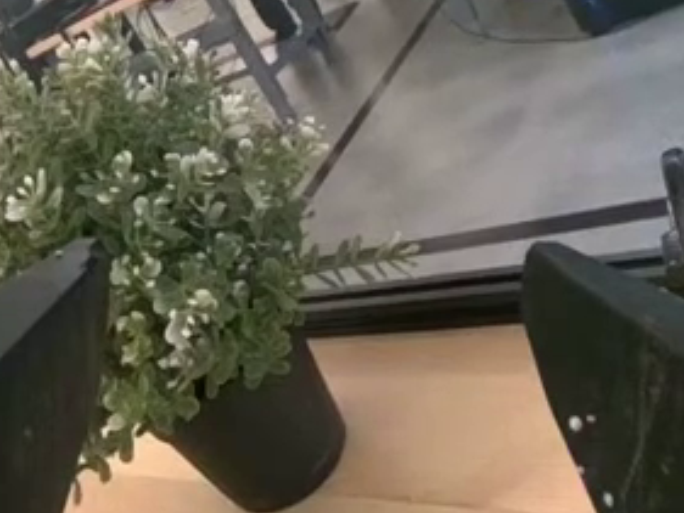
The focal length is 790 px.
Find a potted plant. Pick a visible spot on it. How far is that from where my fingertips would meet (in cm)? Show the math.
Where the fingertips would meet: at (332, 281), depth ≈ 10.9 cm
Potted plant: at (147, 241), depth ≈ 27.0 cm
Forward = object depth − fingertip depth = 27.0 − 10.9 = 16.1 cm
Right of the fingertips ≈ -4.8 cm
Down from the fingertips ≈ 1.4 cm
Distance = √(forward² + right² + down²) = √(16.1² + (-4.8)² + 1.4²) = 16.9 cm
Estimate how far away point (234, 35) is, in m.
2.913
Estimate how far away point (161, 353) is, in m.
0.263
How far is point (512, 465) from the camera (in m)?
0.308
